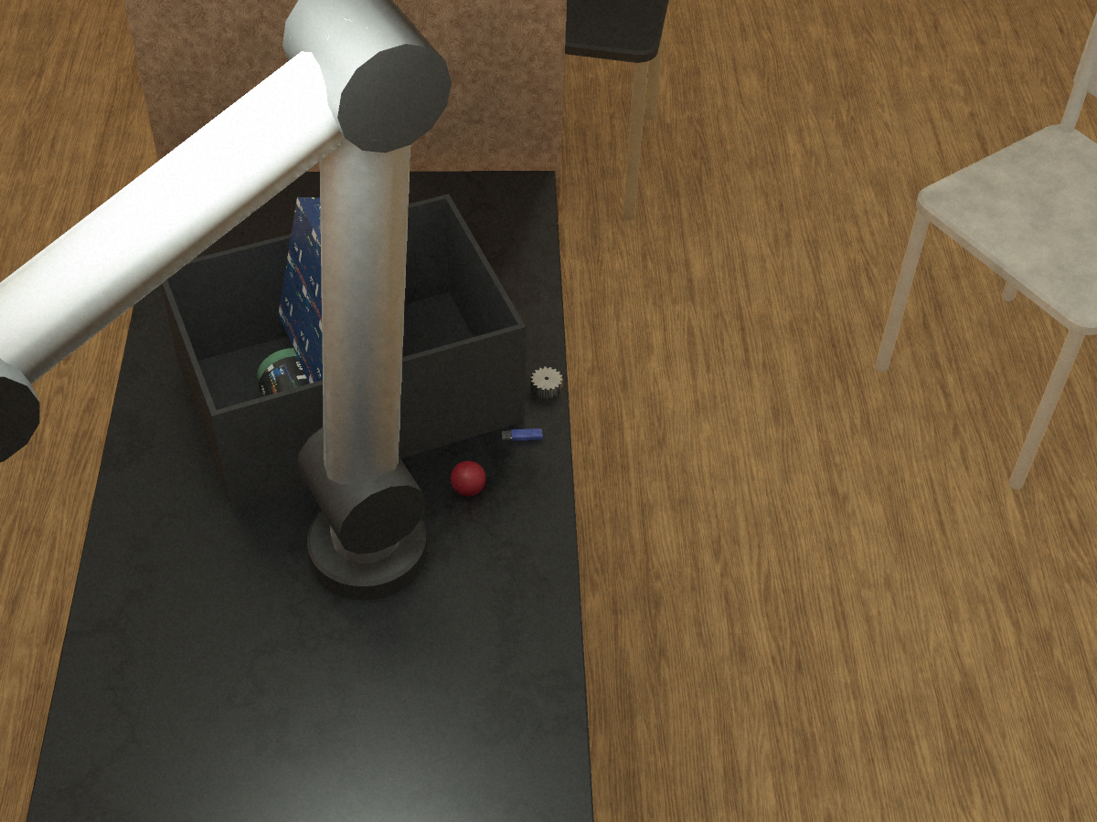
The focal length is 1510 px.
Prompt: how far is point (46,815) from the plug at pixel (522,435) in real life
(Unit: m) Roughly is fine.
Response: 0.7 m

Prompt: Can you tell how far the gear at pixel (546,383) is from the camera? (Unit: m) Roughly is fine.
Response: 1.9 m

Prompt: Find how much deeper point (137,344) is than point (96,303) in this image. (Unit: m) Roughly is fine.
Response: 0.8 m

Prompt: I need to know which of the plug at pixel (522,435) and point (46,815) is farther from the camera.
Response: the plug at pixel (522,435)

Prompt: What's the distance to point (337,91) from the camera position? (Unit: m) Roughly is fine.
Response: 1.2 m

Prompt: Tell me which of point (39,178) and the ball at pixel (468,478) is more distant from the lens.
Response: point (39,178)

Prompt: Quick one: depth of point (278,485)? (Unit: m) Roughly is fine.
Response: 1.8 m

